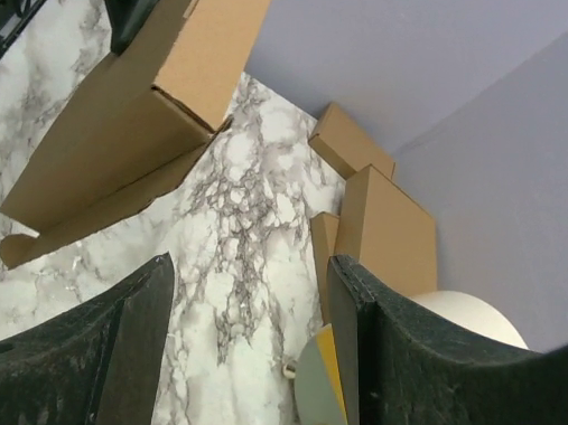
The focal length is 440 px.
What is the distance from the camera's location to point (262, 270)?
25.65 inches

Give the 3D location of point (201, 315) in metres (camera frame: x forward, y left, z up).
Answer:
(0.554, 0.105, -0.130)

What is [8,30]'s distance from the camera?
0.554 m

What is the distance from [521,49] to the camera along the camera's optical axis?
821 mm

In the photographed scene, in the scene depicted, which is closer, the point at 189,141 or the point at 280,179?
the point at 189,141

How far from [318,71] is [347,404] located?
83.6cm

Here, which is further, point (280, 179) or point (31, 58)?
point (280, 179)

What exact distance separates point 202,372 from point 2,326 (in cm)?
22.0

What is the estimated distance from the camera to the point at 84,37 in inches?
24.86

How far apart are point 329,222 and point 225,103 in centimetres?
58.3

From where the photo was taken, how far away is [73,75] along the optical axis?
59.1 centimetres

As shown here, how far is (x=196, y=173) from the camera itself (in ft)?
2.137

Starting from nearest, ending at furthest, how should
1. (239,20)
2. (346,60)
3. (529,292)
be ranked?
(239,20), (529,292), (346,60)

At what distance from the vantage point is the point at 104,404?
0.084 metres

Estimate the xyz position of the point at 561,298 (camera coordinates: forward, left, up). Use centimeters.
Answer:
(61.7, -38.4, -11.8)

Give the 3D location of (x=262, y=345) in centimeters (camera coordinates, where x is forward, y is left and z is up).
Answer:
(59.3, 2.9, -17.8)

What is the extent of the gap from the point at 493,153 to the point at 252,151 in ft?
1.455

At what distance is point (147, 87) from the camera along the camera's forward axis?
15.7 centimetres

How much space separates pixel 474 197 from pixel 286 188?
347 mm

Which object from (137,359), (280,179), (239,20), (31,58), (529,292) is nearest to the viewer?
(137,359)

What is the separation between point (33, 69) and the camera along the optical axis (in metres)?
0.556

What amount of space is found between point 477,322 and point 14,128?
582 mm

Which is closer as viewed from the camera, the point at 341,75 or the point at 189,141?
the point at 189,141
